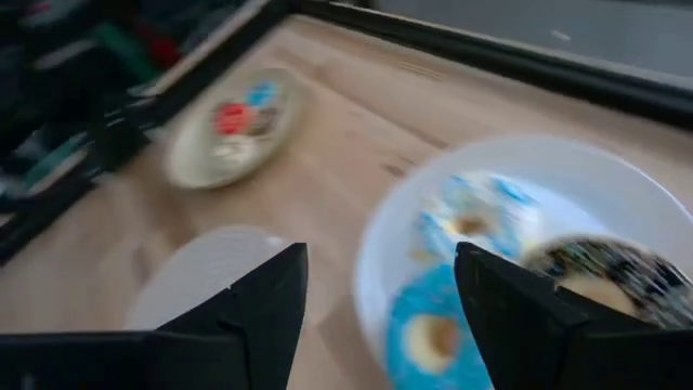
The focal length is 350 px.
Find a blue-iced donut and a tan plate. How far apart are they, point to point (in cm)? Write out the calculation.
Blue-iced donut: at (429, 298), depth ≈ 19.4 cm
Tan plate: at (193, 171), depth ≈ 43.6 cm
Offset across the image ≈ 25.5 cm
Depth offset = 43.6 - 19.4 = 24.2 cm
Total distance = √(offset across the image² + depth offset²) = √(25.5² + 24.2²) = 35.2 cm
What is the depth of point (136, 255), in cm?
41.7
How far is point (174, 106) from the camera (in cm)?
58.8
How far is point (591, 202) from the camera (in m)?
0.24
